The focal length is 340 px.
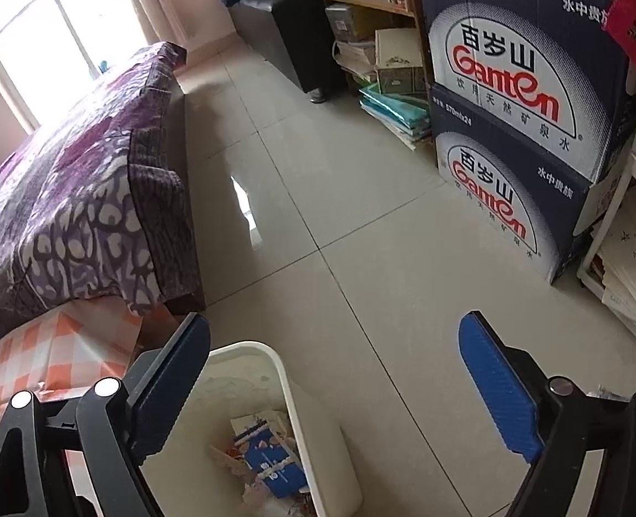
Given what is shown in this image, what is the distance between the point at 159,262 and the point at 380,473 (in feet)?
1.580

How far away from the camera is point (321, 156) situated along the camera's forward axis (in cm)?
90.6

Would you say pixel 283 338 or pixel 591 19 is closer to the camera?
pixel 591 19

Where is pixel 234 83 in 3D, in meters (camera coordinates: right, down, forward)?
(-0.425, -0.851, 1.494)

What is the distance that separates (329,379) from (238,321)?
23.0cm

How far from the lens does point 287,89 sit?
124.9cm

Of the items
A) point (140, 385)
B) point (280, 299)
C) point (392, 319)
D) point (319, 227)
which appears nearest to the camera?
point (140, 385)

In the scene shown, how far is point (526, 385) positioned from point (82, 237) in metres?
0.585

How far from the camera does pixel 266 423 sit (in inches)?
16.89

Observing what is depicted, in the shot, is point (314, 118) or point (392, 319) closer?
point (392, 319)

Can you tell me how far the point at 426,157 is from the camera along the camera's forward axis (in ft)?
2.561

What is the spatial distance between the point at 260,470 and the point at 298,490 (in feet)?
0.183

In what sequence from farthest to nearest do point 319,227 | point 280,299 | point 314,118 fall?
point 314,118 → point 319,227 → point 280,299

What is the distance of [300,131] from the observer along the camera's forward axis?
1019 millimetres

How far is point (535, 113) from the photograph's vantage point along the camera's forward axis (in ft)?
1.188

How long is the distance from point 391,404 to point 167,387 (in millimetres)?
482

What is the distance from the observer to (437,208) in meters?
0.685

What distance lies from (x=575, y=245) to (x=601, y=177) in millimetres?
155

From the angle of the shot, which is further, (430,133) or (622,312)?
(430,133)

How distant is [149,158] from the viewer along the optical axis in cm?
57.8

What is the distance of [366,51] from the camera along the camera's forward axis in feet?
2.541

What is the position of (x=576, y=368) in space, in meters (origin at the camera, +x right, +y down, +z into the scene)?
(0.409, 0.190, 0.414)

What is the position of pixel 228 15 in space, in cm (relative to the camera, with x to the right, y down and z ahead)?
(-64.8, -163.8, 185.5)
